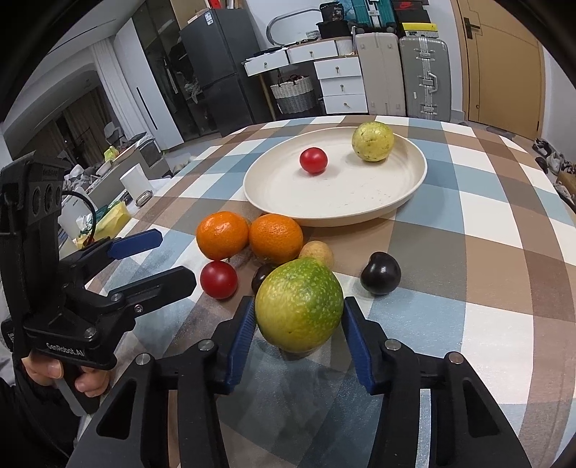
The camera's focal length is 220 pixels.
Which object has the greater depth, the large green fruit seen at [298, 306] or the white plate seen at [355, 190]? white plate
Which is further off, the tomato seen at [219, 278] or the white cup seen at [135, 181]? white cup
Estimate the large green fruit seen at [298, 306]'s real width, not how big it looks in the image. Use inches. 1.9
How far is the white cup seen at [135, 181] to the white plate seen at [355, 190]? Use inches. 31.8
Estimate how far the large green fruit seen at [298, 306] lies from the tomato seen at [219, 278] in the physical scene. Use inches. 3.5
